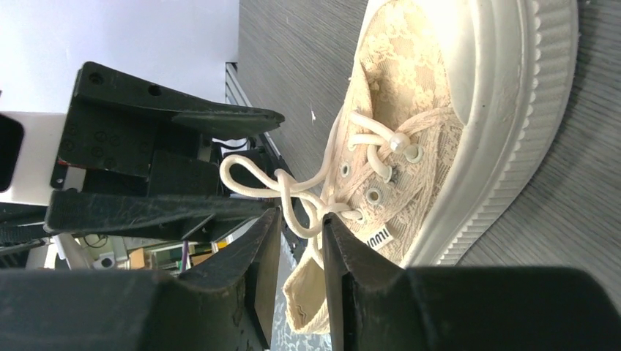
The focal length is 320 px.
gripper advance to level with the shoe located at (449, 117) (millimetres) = 16
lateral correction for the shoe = right
